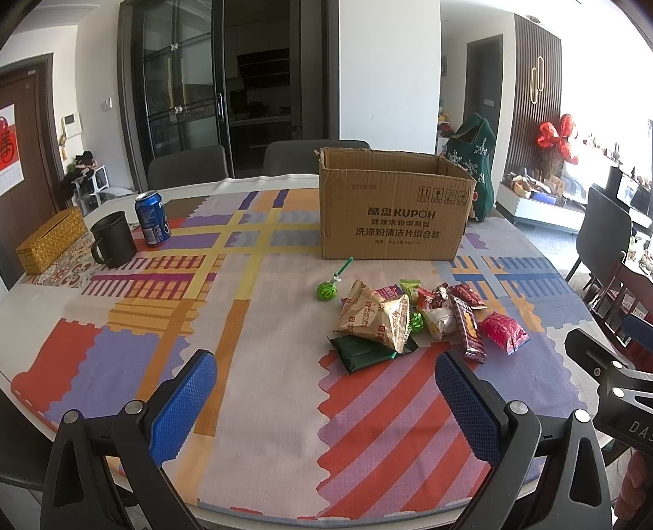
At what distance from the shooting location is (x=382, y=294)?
0.320m

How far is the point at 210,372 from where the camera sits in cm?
9.9

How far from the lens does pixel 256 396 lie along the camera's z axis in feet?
0.732

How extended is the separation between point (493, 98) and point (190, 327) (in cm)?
360.4

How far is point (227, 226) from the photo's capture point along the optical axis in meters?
0.517

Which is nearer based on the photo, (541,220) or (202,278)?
(202,278)

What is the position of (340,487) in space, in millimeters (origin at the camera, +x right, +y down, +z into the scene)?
(11, 174, 153)

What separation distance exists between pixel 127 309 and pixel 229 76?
3.703m

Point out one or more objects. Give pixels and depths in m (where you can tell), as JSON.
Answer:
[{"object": "open cardboard box", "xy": [393, 208], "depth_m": 0.353}, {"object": "dark green packet", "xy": [363, 352], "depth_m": 0.257}, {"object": "tan biscuit bag", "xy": [374, 315], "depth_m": 0.258}, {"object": "blue soda can", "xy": [152, 217], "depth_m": 0.430}, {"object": "black mug", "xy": [112, 239], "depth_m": 0.381}, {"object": "woven box", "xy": [51, 241]}]

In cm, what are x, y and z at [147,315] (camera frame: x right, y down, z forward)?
(-25.2, 6.8, 30.5)

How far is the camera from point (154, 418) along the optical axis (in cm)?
5.6

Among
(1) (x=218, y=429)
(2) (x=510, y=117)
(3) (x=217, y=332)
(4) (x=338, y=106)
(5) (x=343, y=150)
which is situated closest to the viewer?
(1) (x=218, y=429)

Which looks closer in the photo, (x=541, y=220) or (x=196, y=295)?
(x=196, y=295)

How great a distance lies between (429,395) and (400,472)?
0.275ft

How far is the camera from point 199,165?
876 millimetres

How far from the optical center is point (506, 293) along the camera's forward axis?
0.338 metres

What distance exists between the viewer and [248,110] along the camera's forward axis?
9.976ft

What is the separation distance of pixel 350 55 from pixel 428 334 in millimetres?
1467
